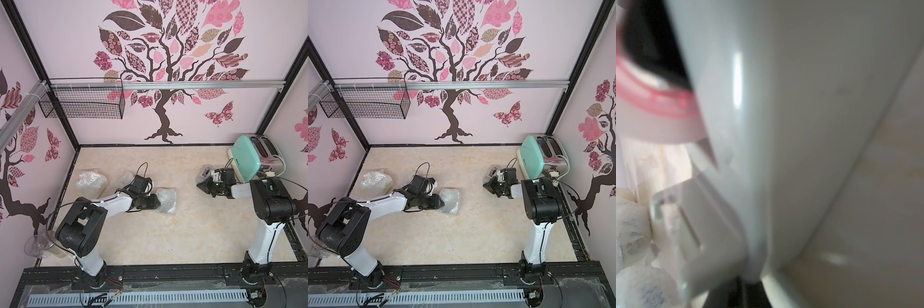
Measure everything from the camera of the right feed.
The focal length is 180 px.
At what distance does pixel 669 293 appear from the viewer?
207mm

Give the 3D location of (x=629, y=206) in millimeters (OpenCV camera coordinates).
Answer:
(-276, 98, 308)

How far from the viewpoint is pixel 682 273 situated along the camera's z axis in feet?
0.158

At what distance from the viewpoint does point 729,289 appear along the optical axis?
2.43 inches

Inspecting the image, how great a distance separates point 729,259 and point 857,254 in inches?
1.62

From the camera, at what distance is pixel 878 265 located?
0.060 metres

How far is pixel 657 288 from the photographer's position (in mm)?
200

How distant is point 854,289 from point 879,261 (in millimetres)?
15

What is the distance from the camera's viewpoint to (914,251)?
0.177 ft

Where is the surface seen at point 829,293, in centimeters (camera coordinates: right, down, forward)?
(2.2, 4.9, 7.3)

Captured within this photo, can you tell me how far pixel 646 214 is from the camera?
1.071 ft

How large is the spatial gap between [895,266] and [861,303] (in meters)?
0.019

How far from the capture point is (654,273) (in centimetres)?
21.0

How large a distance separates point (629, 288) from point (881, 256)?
10.56 inches

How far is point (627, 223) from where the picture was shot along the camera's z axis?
0.953 feet

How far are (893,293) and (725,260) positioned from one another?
0.049 meters

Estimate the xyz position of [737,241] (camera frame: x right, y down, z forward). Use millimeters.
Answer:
(-10, 25, 55)
